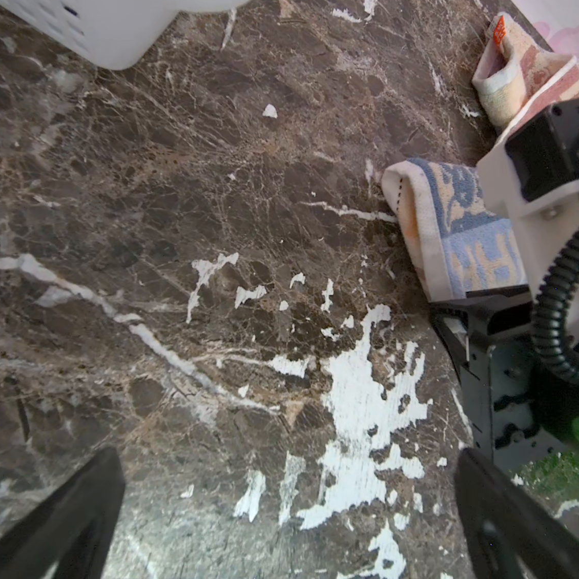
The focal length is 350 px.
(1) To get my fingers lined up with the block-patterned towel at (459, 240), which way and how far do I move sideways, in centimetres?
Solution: right by 13.1 cm
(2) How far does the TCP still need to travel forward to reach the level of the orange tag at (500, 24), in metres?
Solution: 0.338 m
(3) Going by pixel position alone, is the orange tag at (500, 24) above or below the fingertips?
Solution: above
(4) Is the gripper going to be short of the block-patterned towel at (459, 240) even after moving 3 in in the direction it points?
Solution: yes
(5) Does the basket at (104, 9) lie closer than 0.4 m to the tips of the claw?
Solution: yes
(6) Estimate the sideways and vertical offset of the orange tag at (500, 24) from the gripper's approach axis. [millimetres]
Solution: right by 217 mm, then up by 138 mm
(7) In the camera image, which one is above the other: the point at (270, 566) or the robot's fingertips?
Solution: the robot's fingertips
